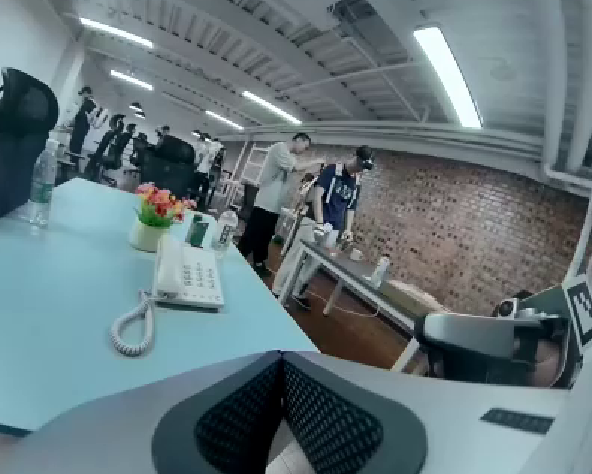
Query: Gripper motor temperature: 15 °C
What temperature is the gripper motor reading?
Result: The gripper motor is reading 15 °C.
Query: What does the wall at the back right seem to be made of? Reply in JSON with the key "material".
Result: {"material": "brick"}
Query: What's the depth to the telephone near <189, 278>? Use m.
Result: 0.49 metres
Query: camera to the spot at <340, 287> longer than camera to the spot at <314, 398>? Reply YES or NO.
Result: YES
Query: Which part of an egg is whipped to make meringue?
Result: The egg white
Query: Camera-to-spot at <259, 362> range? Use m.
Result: 0.09 metres
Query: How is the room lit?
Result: It is lit by long, bright tube-style lights on the ceiling.
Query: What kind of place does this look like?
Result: It looks like an open office or workshop with desks, office chairs and several people standing around.
